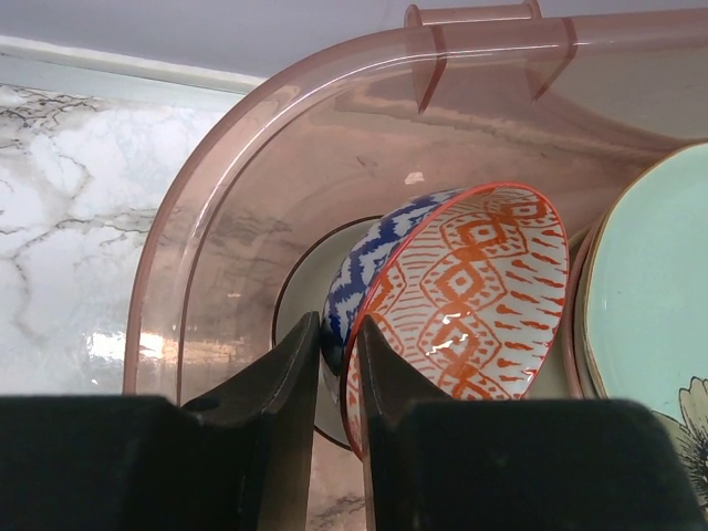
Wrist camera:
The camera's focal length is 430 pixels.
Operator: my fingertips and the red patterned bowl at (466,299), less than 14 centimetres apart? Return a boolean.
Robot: true
